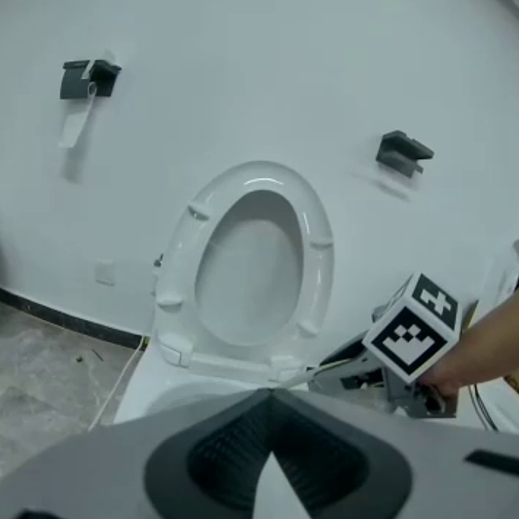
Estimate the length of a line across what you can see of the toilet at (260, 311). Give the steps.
Physical span ≈ 35.5 cm
Edges: (157, 281), (320, 329)
Span in pixels = √((320 - 157)² + (329 - 281)²) = 170 px
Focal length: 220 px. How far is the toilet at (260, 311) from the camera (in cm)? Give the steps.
Depth = focal length · physical span / span in pixels = 220 · 35.5 / 170 = 45.9 cm
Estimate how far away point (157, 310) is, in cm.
41.8
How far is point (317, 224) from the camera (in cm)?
44.7
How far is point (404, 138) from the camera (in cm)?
58.6
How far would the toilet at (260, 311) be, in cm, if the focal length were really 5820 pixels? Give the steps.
Depth = focal length · physical span / span in pixels = 5820 · 35.5 / 170 = 1215.4 cm
